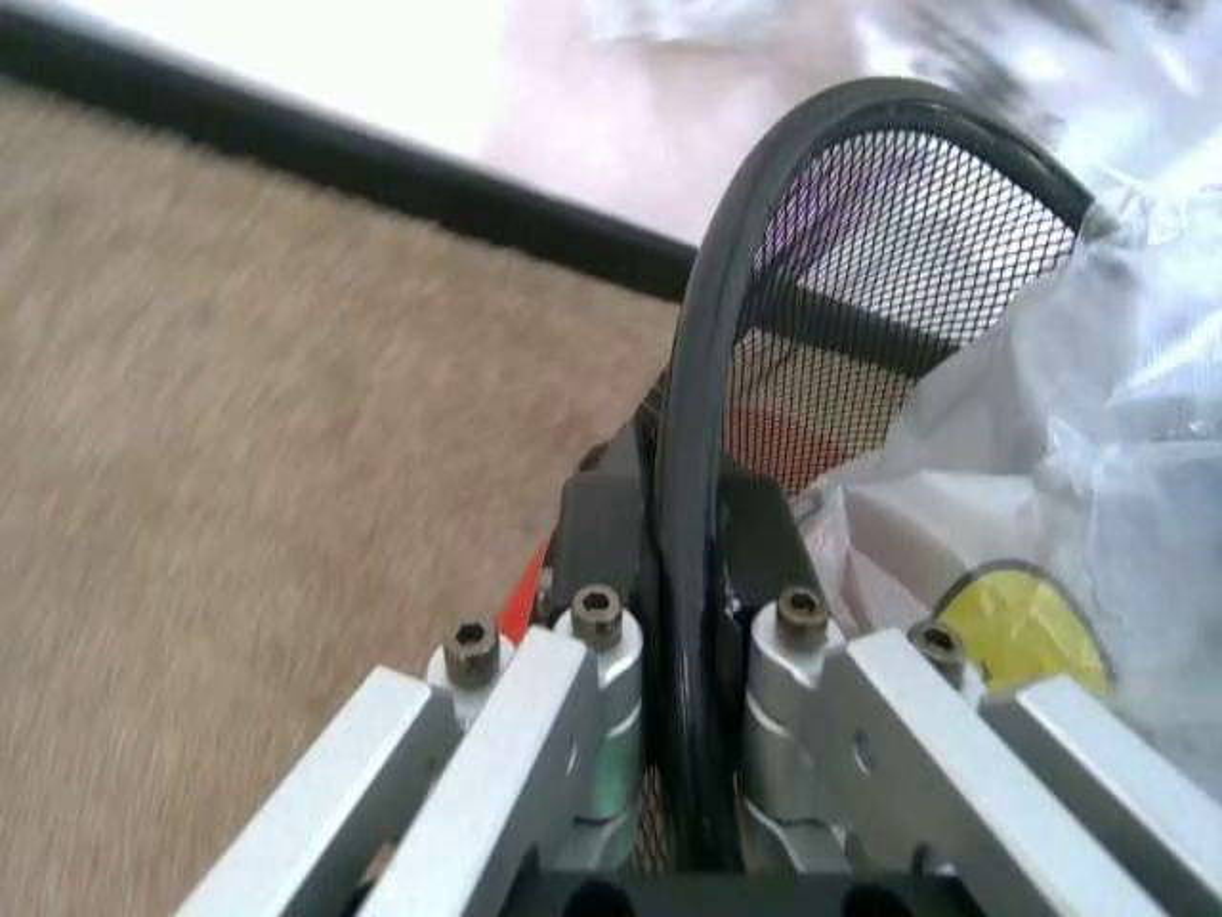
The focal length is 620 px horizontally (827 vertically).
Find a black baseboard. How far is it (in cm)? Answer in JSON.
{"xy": [48, 56], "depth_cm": 33.4}
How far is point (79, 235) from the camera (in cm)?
33.9
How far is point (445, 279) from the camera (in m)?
0.43
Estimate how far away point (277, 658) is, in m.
0.33
